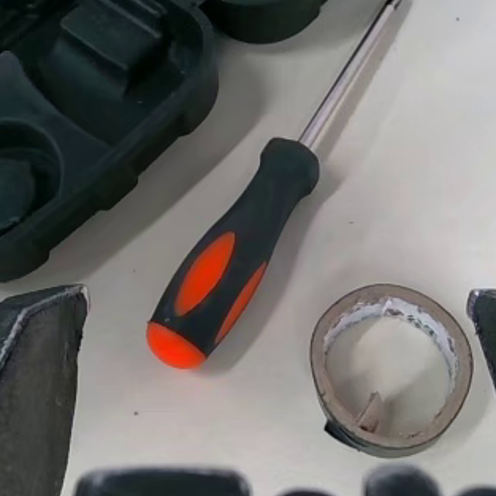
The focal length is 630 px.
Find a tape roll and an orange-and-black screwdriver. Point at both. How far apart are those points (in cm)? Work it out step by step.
Tape roll: pixel (382, 300), depth ≈ 19.4 cm
Orange-and-black screwdriver: pixel (209, 292), depth ≈ 20.6 cm
Difference across the image ≈ 5.4 cm
Depth difference = 20.6 − 19.4 = 1.2 cm
Straight-line distance = √(difference across the image² + depth difference²) = √(5.4² + 1.2²) = 5.5 cm
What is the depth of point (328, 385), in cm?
18.8
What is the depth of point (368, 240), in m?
0.215
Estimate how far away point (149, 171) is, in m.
0.244
